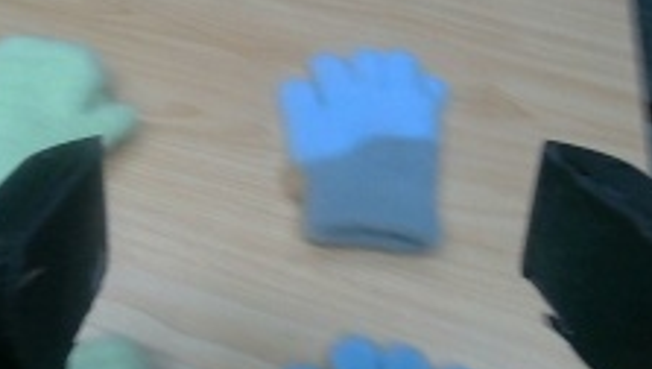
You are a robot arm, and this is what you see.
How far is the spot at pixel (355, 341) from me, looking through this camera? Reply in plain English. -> The depth is 246 mm.
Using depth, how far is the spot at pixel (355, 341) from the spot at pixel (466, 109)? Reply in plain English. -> I get 153 mm.
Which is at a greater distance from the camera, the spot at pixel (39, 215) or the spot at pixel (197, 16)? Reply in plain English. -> Farther: the spot at pixel (197, 16)
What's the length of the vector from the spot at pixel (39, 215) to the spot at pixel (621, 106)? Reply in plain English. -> Roughly 355 mm.
